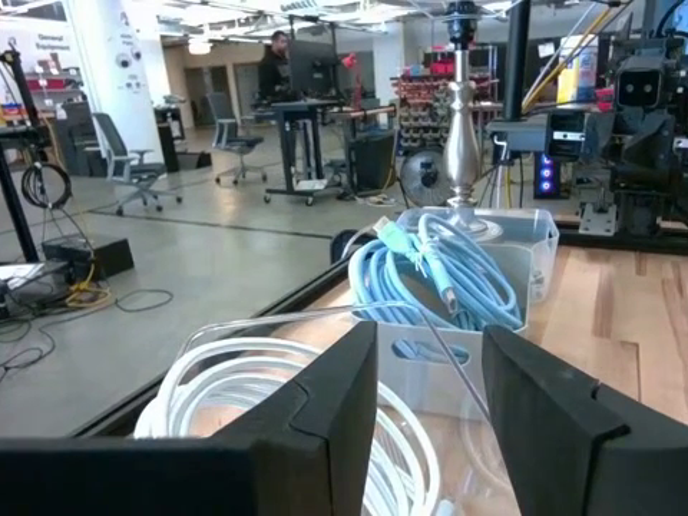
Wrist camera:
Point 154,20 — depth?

Approximately 5280 millimeters.

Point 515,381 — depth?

Approximately 81 millimeters.

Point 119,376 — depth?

Approximately 2177 millimeters.

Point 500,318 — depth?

Approximately 356 millimeters.

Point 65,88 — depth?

Approximately 5075 millimeters.

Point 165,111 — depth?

Approximately 5467 millimeters.

